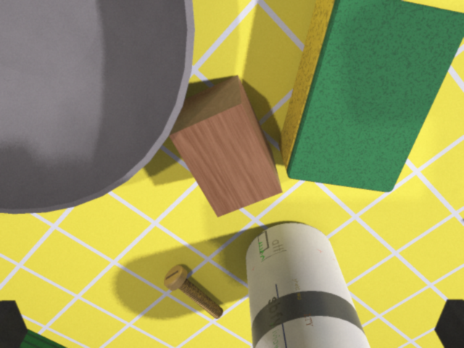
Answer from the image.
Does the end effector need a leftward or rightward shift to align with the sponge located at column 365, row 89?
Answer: Right.
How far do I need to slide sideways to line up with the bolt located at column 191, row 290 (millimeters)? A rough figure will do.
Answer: Left by 31 millimeters.
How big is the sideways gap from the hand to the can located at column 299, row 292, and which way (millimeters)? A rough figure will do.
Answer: Right by 39 millimeters.
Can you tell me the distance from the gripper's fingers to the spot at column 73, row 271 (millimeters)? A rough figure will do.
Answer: About 235 millimeters.
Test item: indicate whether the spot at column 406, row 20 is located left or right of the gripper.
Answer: Right.
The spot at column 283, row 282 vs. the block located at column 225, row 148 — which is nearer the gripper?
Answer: The block located at column 225, row 148.
